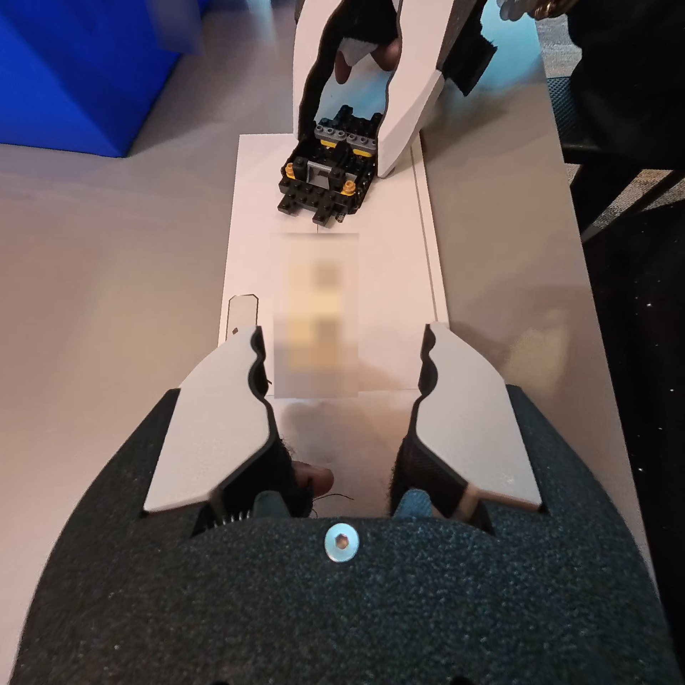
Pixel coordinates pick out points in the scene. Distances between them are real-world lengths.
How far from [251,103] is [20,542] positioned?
12.01 inches

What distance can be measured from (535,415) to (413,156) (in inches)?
7.44

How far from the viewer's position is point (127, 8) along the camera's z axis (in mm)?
191

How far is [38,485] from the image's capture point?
5.67 inches

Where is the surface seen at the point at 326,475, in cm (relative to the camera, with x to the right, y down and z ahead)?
(-0.7, 6.2, 13.4)

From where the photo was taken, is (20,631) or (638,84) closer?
(20,631)

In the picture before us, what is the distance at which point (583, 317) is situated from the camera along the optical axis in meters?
0.15

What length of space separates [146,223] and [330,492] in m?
0.20

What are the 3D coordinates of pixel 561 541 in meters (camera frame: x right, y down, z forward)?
(0.040, 0.037, 0.053)

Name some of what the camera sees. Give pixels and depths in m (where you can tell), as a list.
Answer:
- sheet (389, 259): 0.172 m
- model (322, 185): 0.186 m
- grey table (92, 296): 0.177 m
- black chair (561, 107)
- blue box (74, 74): 0.169 m

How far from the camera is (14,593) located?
0.424 feet

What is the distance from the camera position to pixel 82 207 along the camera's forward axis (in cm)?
20.1

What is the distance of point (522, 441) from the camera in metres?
0.07

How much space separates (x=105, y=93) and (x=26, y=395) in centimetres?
19.6

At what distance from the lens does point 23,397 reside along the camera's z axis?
0.16 m

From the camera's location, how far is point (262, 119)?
0.716ft

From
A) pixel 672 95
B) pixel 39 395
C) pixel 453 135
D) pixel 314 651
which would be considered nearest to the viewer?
pixel 314 651

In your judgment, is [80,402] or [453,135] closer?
[80,402]
